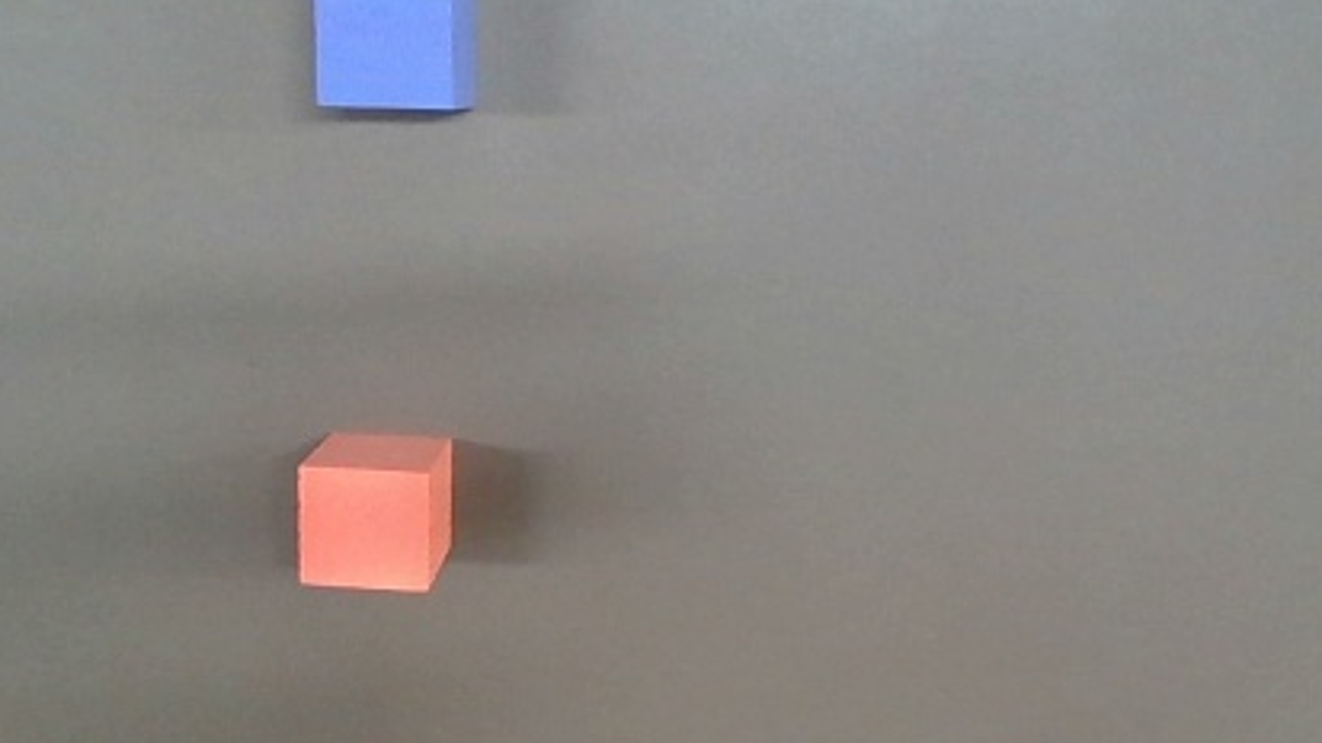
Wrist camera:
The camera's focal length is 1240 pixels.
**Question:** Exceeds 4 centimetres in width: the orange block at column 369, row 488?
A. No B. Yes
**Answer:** B. Yes

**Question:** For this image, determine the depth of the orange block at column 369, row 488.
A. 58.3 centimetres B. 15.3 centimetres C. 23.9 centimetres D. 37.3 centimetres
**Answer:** A. 58.3 centimetres

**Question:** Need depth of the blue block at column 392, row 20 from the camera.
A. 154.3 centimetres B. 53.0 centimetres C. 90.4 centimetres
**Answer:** B. 53.0 centimetres

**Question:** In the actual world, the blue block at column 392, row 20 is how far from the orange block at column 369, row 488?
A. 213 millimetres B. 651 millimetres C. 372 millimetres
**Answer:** A. 213 millimetres

